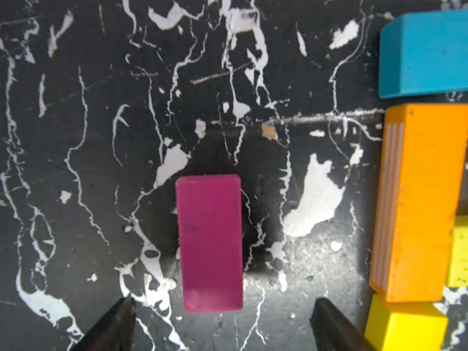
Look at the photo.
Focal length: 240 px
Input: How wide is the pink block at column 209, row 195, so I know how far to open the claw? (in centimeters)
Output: roughly 2.8 cm
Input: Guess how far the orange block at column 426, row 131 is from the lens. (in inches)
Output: It's roughly 4.0 in from the lens.
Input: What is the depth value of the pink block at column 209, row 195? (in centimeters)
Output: About 10.4 cm.
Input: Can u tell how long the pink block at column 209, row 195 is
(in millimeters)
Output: About 61 mm, I think.
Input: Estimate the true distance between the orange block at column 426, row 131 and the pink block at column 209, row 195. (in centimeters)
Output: They're about 9.7 cm apart.
